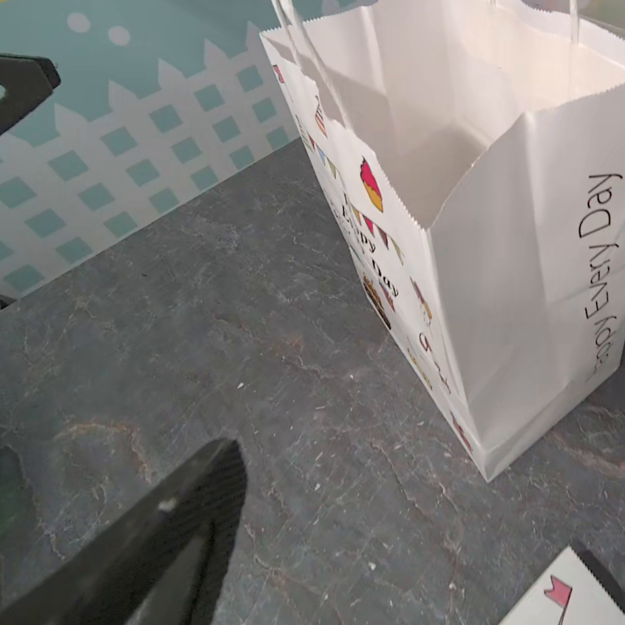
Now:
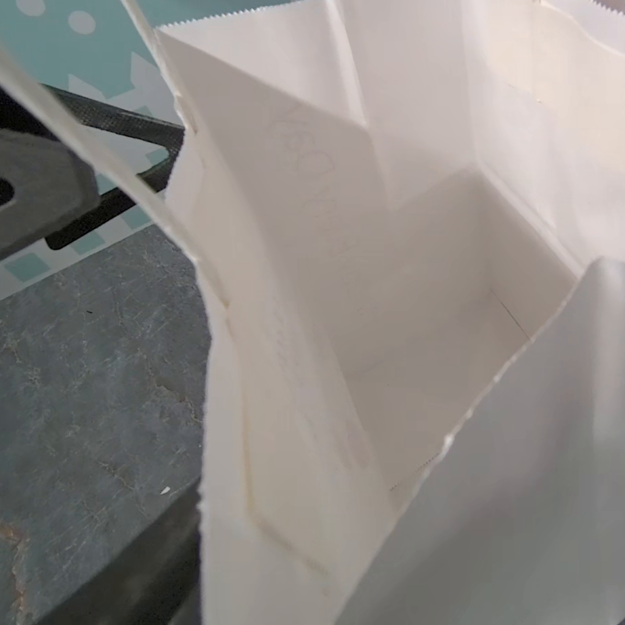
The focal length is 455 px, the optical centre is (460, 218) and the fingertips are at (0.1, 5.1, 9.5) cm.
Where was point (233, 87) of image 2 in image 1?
[308, 74]
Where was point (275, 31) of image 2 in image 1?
[333, 32]
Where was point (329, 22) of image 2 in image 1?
[364, 24]
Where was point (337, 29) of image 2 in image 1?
[369, 29]
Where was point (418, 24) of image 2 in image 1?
[418, 26]
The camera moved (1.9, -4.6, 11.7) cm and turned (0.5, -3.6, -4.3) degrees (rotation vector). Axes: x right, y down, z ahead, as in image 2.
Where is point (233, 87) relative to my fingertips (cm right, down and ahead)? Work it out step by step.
Match in image 1: (308, 74)
Lens distortion: small
Without the rotation = (308, 74) rotated by (-0.5, 3.6, 4.3) degrees = (350, 71)
Disparity in x = 350 - 233 = 117 px
Pixels from centre = 350 - 460 = -110 px
Depth = (focal length * move right - pixels from centre * move ahead) / disparity = (455 * 1.9 - (-110) * 11.7) / 117 = (864.5 - (-1287)) / 117 = 2151.5 / 117 = 18.4 cm
Right of the camera: about -9.2 cm
Down from the camera: about -4.9 cm
Offset = (right, down, depth) - fingertips = (-9.2, -4.9, 18.4) - (0.1, 5.1, 9.5) = (-9.3, -10.0, 8.9) cm
Between the fingers? no
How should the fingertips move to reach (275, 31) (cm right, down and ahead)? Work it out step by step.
Match in image 1: (333, 32)
Lens distortion: small
Without the rotation = (333, 32) rotated by (-0.5, 3.6, 4.3) degrees = (377, 31)
Disparity in x = 377 - 275 = 102 px
Pixels from centre = 377 - 460 = -83 px
Depth = (focal length * move right - pixels from centre * move ahead) / disparity = (455 * 1.9 - (-83) * 11.7) / 102 = (864.5 - (-971.1)) / 102 = 1835.6 / 102 = 18.0 cm
Right of the camera: about -7.3 cm
Down from the camera: about -6.9 cm
Offset = (right, down, depth) - fingertips = (-7.3, -6.9, 18.0) - (0.1, 5.1, 9.5) = (-7.4, -12.0, 8.5) cm
Between the fingers? no
